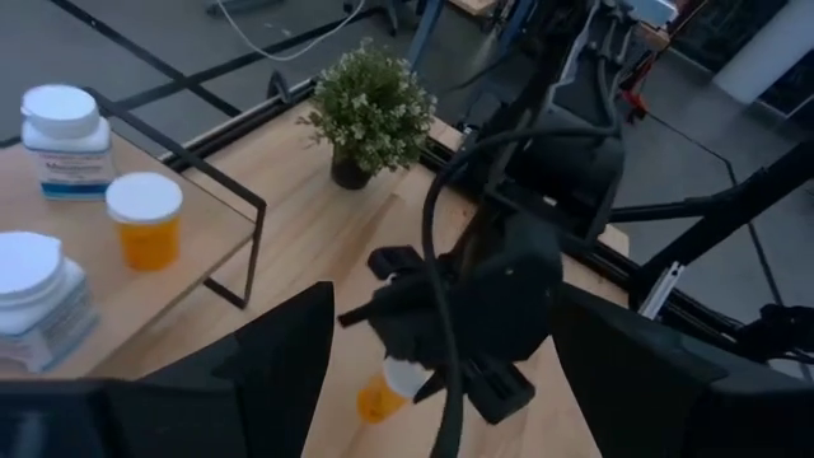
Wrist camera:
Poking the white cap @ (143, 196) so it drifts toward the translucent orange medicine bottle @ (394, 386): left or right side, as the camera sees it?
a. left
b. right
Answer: a. left
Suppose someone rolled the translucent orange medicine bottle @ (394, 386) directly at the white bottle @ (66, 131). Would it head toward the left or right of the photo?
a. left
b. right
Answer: a. left
